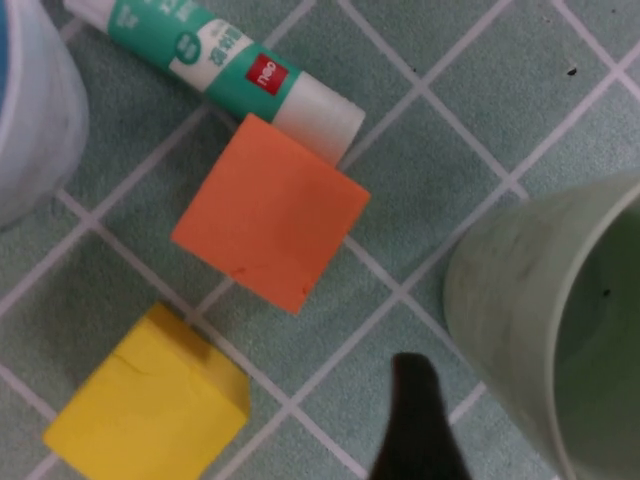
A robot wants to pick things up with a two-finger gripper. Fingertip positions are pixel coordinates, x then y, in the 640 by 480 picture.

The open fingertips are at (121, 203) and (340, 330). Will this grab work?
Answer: No

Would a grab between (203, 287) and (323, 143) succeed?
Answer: Yes

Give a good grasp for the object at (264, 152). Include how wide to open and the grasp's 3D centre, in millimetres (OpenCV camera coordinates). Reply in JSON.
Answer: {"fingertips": [[215, 310], [316, 124]], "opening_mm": 62, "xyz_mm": [-16, -9, 177]}

